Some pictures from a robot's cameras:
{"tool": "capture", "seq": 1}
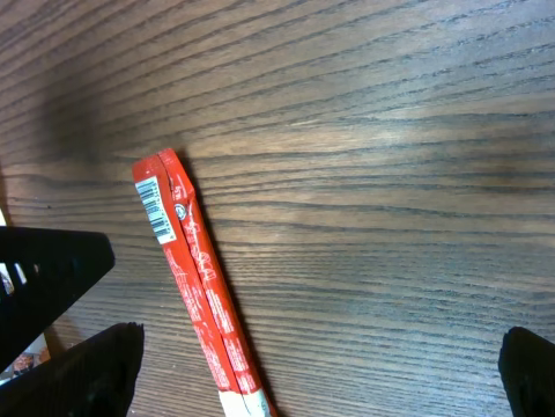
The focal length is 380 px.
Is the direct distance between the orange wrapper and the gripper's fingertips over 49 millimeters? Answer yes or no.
Yes
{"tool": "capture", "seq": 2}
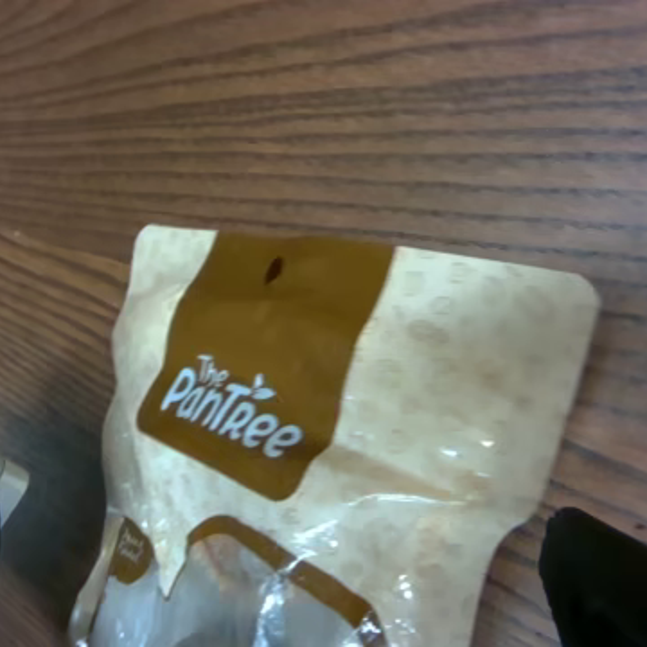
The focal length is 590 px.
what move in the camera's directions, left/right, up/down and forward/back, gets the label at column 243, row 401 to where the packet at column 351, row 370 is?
30 millimeters to the right, 10 millimeters up, 11 millimeters back
